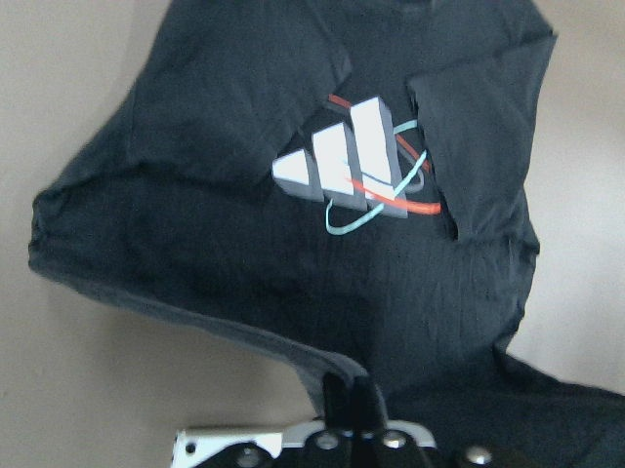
| nearer item, pixel (594, 254) vs pixel (187, 375) | Pixel (187, 375). |
| pixel (180, 48) distance to camera | 14 in. |
| pixel (594, 254) → pixel (187, 375) length | 21 in. |
| pixel (597, 234) distance from pixel (151, 364) | 23 in. |
| depth of pixel (148, 448) | 15 in. |
| pixel (130, 315) camera distance | 15 in. |
